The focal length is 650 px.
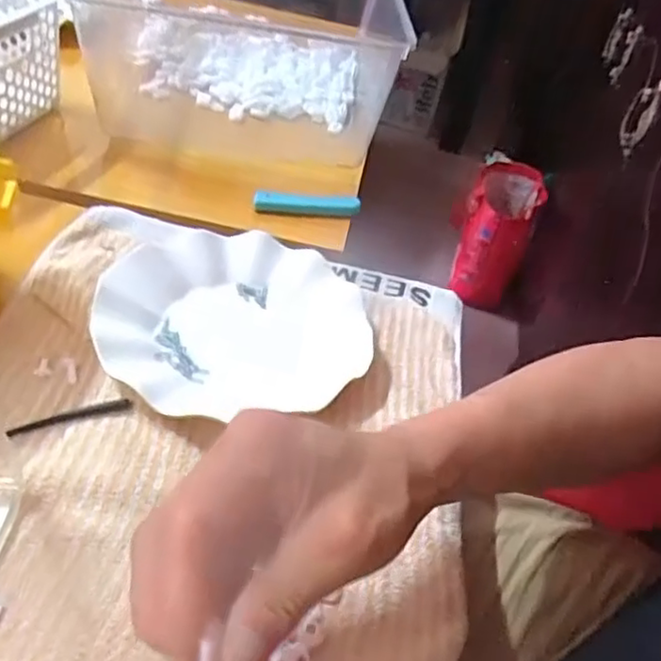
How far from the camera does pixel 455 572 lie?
13.90 inches

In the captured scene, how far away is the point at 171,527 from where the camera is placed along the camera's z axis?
0.222 metres

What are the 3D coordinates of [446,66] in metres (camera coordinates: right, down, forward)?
(0.318, -0.722, 1.760)

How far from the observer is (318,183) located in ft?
2.162

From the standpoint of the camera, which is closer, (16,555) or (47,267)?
(16,555)

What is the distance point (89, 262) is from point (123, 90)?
315mm

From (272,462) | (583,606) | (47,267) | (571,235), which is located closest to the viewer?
(272,462)

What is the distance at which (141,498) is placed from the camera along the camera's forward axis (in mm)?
358

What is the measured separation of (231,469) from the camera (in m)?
0.230

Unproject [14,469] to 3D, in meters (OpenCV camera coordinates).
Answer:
(-0.173, 0.076, 0.353)

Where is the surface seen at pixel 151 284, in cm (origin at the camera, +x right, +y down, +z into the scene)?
(-12.7, -3.2, 45.7)

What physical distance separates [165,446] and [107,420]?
0.042 m

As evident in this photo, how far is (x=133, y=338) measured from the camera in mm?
427

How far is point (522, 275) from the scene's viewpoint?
1306mm

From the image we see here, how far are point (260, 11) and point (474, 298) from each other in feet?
2.323

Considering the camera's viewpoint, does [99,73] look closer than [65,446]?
No

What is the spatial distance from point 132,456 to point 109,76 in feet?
1.600

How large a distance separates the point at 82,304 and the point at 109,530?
6.81 inches

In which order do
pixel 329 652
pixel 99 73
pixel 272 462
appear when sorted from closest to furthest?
pixel 272 462 → pixel 329 652 → pixel 99 73

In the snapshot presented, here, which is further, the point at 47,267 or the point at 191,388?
the point at 47,267

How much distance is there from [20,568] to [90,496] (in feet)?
0.158

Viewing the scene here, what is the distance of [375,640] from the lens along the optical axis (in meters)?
0.317

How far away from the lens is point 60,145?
0.668m
